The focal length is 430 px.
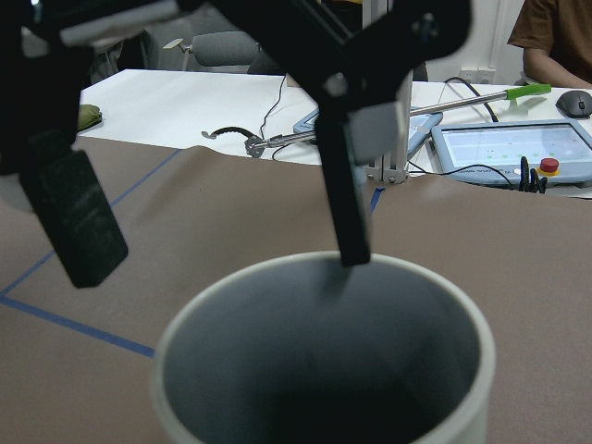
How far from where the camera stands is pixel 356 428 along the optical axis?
0.617ft

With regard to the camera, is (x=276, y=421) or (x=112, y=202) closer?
(x=276, y=421)

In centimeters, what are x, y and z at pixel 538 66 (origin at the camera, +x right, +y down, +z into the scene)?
(81.0, -51.5, 142.0)

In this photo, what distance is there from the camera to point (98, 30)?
16.2 cm

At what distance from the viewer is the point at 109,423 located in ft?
1.270

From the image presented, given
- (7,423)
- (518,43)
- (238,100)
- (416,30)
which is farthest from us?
(518,43)

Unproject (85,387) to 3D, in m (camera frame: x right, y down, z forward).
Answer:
(-0.208, 0.165, 0.421)

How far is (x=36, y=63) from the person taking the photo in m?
0.162

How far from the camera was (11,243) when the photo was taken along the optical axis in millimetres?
624

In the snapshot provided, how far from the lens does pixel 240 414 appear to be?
0.170 meters

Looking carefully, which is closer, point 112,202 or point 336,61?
point 336,61

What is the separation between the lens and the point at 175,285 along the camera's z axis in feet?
1.714

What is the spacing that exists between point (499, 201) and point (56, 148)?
56.3 cm

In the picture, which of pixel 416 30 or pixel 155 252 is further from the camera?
pixel 155 252

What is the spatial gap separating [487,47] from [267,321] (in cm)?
244.3

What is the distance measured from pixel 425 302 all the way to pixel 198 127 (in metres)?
1.073

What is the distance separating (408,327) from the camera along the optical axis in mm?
163

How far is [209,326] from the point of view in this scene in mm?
160

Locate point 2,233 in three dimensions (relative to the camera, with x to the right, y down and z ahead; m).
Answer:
(-0.448, 0.020, 0.648)

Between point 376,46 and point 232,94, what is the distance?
1209 millimetres

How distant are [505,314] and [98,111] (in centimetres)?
121.5

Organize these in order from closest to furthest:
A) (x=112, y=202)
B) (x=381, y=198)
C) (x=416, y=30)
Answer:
(x=416, y=30)
(x=381, y=198)
(x=112, y=202)

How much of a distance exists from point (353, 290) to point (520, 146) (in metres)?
0.817
